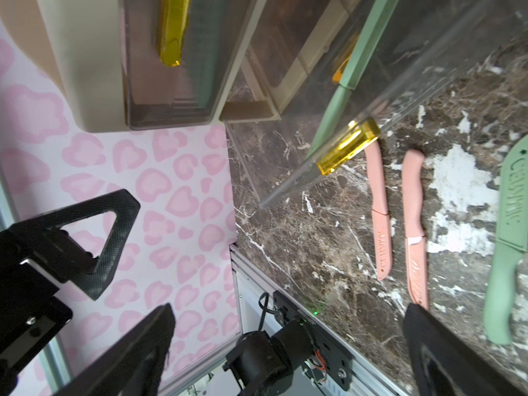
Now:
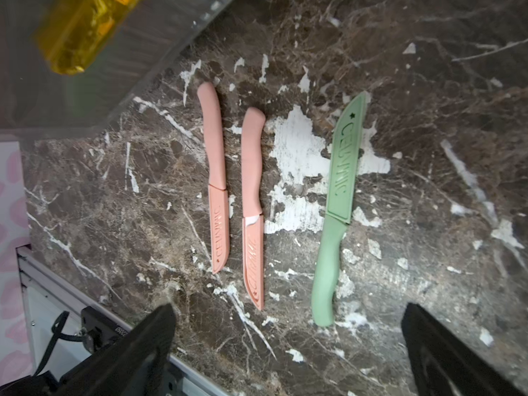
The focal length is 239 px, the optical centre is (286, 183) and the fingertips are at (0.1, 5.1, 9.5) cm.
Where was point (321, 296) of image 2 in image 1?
[495, 316]
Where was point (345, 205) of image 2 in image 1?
[520, 234]
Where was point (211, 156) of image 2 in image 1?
[374, 188]
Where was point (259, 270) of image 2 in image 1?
[424, 283]
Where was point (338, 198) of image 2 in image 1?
[511, 226]
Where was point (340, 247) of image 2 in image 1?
[516, 273]
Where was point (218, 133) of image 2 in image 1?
[380, 170]
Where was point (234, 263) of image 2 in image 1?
[397, 274]
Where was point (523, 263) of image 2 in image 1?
out of view
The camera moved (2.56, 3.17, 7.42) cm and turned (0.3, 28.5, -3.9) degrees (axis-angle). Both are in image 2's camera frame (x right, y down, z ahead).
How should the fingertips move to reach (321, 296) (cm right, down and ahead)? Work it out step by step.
Same point in image 1: (495, 316)
Lens distortion: small, but non-square pixels can throw off triangulation
Depth ≈ 19.2 cm
Right of the camera ≈ 2.8 cm
Down from the camera ≈ 8.4 cm
From the fingertips = (right, down, depth) - fingertips = (2.8, 8.4, 19.2) - (0.1, 5.1, 9.5) = (2.7, 3.3, 9.7) cm
Would the fingertips close on that exact spot? no
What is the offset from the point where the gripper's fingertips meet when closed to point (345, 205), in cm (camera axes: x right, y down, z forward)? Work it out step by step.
Same point in image 1: (520, 234)
Lens distortion: small, but non-square pixels can throw off triangulation
Depth ≈ 17.6 cm
Right of the camera = (x - centre x) · depth / focal length = (345 - 286) · 17.6 / 239 = 4.3 cm
Down from the camera = (y - centre y) · depth / focal length = (205 - 183) · 17.6 / 239 = 1.6 cm
From the fingertips = (right, down, depth) - fingertips = (4.3, 1.6, 17.6) - (0.1, 5.1, 9.5) = (4.2, -3.5, 8.1) cm
Would the fingertips close on that exact spot? no
